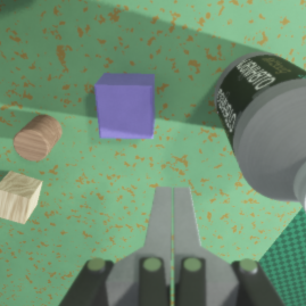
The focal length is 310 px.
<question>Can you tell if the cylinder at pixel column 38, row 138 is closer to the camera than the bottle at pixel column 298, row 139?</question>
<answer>No.</answer>
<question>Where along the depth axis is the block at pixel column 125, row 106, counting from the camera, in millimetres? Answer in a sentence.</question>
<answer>The block at pixel column 125, row 106 appears at a camera distance of 217 mm.</answer>
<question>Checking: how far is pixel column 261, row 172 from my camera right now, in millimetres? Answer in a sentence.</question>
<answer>The distance between the lens and pixel column 261, row 172 is 150 mm.</answer>
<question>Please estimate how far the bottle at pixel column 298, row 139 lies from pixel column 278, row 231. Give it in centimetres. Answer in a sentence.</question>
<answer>The distance separating the bottle at pixel column 298, row 139 and pixel column 278, row 231 is roughly 20.3 cm.</answer>
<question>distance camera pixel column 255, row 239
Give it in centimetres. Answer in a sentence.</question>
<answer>The estimated depth of pixel column 255, row 239 from the camera is 31.2 cm.</answer>
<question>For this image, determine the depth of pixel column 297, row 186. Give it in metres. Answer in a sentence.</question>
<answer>From where the picture was taken, pixel column 297, row 186 is about 0.126 m away.</answer>
